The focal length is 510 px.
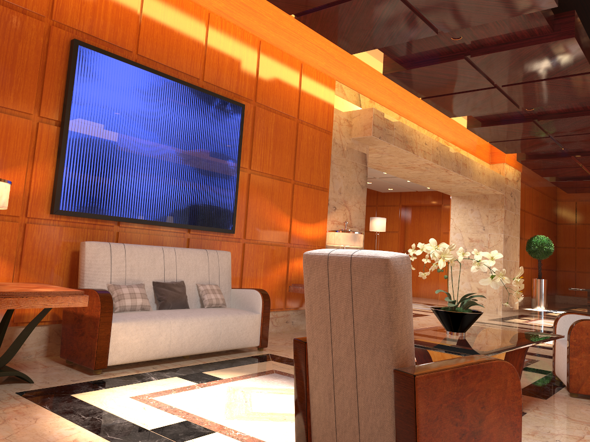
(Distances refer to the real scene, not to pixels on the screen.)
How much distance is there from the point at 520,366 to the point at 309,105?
4312 mm

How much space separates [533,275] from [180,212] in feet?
43.5

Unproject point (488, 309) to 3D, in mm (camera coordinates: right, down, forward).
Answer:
(4541, 2558, 11995)

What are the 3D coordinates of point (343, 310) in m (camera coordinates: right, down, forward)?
(0.18, 0.42, 1.94)

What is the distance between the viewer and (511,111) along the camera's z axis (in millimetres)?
7861

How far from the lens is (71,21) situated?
4.23 m

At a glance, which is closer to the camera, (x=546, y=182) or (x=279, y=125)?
(x=279, y=125)

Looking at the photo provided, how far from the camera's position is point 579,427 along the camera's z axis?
3.13 metres

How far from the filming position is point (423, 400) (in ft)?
5.39

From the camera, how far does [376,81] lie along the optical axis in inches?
322

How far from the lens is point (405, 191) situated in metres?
14.1

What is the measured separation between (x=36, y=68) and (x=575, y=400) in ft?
15.9

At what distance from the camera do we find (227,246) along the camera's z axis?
5551mm

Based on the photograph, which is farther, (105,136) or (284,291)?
(284,291)

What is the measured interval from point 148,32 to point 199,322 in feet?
8.94

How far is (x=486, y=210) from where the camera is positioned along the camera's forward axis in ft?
40.4

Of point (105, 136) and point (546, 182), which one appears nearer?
point (105, 136)

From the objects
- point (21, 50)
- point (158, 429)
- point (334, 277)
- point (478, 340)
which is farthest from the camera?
point (21, 50)

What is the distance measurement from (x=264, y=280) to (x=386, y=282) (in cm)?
437

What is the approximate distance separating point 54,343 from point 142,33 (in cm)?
284

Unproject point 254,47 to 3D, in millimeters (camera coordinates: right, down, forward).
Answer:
(-473, -1783, 5939)

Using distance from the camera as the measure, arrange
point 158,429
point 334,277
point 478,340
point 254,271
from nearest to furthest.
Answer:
point 334,277 → point 158,429 → point 478,340 → point 254,271

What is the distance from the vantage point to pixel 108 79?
14.5 feet
